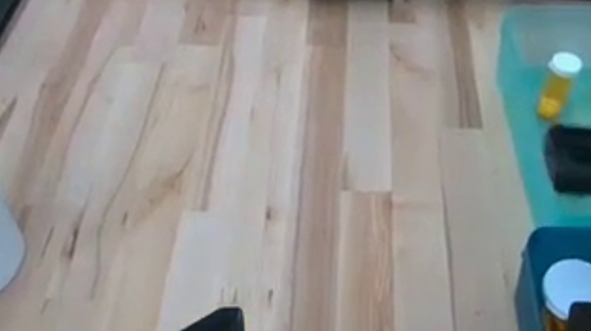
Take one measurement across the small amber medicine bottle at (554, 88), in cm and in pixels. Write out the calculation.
True size ≈ 6.6 cm
Opposite edges: (541, 118), (571, 53)
Apparent size = √((571 - 541)² + (118 - 53)²) = 72 px
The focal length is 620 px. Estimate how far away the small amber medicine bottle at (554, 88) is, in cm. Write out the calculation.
Distance from the camera = focal length × true size / apparent size = 620 × 6.6 / 72 = 56.8 cm
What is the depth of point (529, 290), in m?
0.43
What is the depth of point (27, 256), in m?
0.48
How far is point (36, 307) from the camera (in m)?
0.46
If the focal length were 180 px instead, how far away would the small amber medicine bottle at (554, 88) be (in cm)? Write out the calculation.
Distance from the camera = focal length × true size / apparent size = 180 × 6.6 / 72 = 16.5 cm
